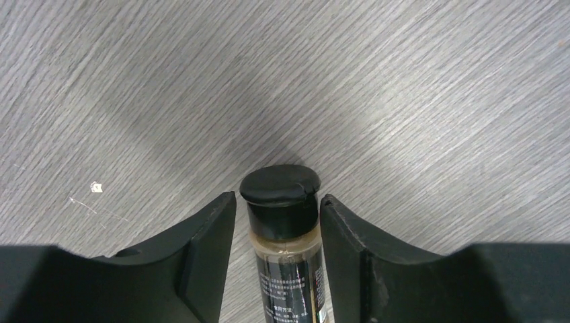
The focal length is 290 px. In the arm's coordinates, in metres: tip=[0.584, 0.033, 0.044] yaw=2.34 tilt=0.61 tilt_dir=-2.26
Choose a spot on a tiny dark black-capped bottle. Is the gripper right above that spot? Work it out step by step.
Tiny dark black-capped bottle: at (279, 188)
Where the gripper would land: (275, 200)
Offset right in the picture ~ 0.003 m
Offset up in the picture ~ 0.011 m
Picture right, in the arm's axes = (cos(yaw), sin(yaw)) = (cos(2.34), sin(2.34)) = (-0.696, 0.718)
Picture up, in the arm's axes = (-sin(yaw), cos(yaw)) = (-0.718, -0.696)
Move = offset right * picture right + offset up * picture up = 0.003 * (-0.696, 0.718) + 0.011 * (-0.718, -0.696) = (-0.010, -0.006) m
Target = tip + move = (0.584, 0.033) + (-0.010, -0.006) = (0.574, 0.027) m
Distance to move = sqrt((-0.010)**2 + (-0.006)**2) = 0.012 m
Lined up (within 0.02 m)? 0.012 < 0.02, so yes
